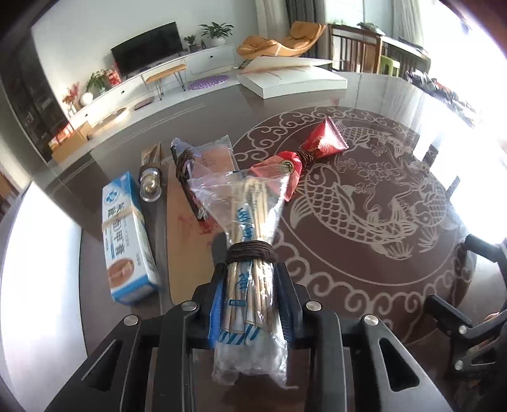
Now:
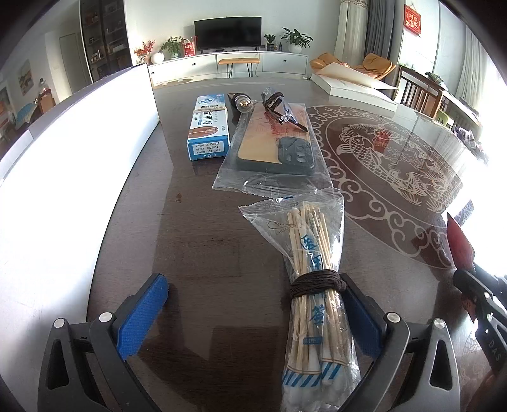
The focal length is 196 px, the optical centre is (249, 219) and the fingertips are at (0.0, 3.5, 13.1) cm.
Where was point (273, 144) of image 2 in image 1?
[208, 256]
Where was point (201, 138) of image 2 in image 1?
[122, 287]
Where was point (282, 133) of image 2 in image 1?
[212, 226]
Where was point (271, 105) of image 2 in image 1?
[183, 175]
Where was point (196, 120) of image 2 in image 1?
[108, 248]
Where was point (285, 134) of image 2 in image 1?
[216, 229]
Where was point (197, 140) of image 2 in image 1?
[120, 292]
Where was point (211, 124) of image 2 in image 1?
[124, 253]
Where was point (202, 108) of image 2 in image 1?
[109, 217]
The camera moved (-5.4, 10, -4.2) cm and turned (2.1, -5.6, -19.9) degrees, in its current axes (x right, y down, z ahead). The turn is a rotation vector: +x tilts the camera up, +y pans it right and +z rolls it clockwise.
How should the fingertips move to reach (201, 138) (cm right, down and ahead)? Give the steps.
Match in image 1: (122, 287)
Lens distortion: too large to triangulate
Depth ≈ 17.2 cm
Right of the camera ≈ -4.5 cm
Down from the camera ≈ -7.8 cm
From the fingertips = (right, down, depth) - fingertips = (-4.5, -7.8, 17.2) - (0.0, 3.5, 13.1) = (-4.5, -11.3, 4.1) cm
Between the fingers? no
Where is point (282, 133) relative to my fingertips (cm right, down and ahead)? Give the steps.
Match in image 1: (212, 226)
Lens distortion: too large to triangulate
Depth ≈ 19.5 cm
Right of the camera ≈ 3.6 cm
Down from the camera ≈ -9.4 cm
From the fingertips = (right, down, depth) - fingertips = (3.6, -9.4, 19.5) - (0.0, 3.5, 13.1) = (3.6, -12.9, 6.4) cm
Between the fingers? no
